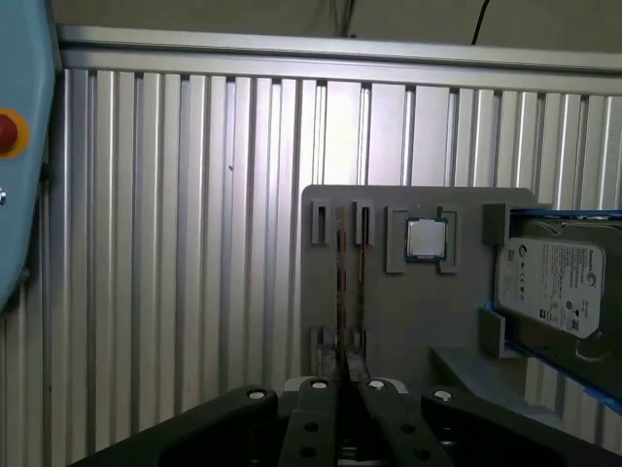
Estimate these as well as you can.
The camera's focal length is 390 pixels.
(1) Can you tell how far the spot at pixel 561,32 is from the camera? Use inches. Tell me briefly.
Solution: The depth is 13.3 in.
(2) How far does the camera sit from the spot at pixel 580,370? Use inches. Tell me briefly.
Solution: Around 9.4 in.
(3) How far does the camera sit from the spot at pixel 357,233? Use inches. Tell me briefly.
Solution: The spot at pixel 357,233 sits about 12.5 in away.
(4) How far does the spot at pixel 230,97 lie from the point of view of this shot? Use inches. Tell me briefly.
Solution: The depth is 13.2 in.
(5) what is distance of the spot at pixel 338,206 to the camera
Use inches. Tell me briefly.
Solution: Looks like 13.1 in.
(6) The spot at pixel 556,302 is how far from the camera? Use inches. Tell me briefly.
Solution: It's 10.2 in away.
